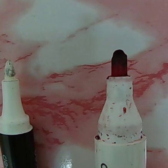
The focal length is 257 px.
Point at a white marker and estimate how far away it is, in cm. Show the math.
Pixel: (120, 162)
Edges: (94, 155), (146, 155)
Span in pixels = 146 - 94 = 52 px
Actual span: about 1.5 cm
Depth = focal length * actual span / span in pixels = 257 * 1.5 / 52 = 7.4 cm
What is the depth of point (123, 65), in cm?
7.4
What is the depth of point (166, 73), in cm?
9.5
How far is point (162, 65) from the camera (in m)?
0.10
